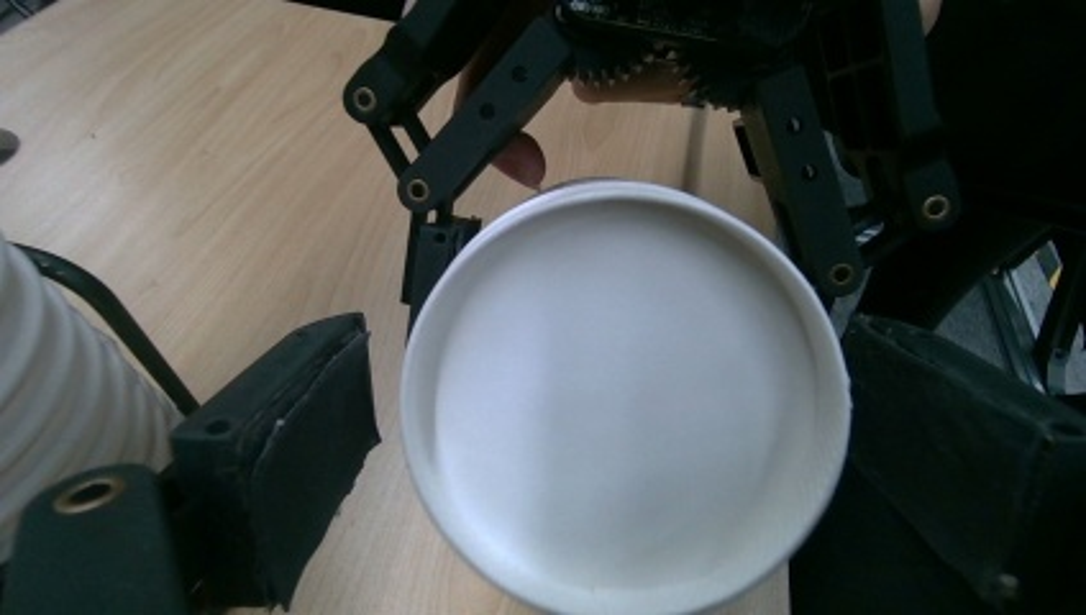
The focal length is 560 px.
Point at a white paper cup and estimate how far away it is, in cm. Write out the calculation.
Location: (623, 393)
Edge pixels: (403, 397), (846, 397)
Size in pixels = 846 - 403 = 443 px
Actual size ≈ 6.2 cm
Distance = focal length · actual size / size in pixels = 560 · 6.2 / 443 = 7.8 cm
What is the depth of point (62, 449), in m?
0.136
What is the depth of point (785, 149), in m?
0.109
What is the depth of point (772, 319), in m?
0.074
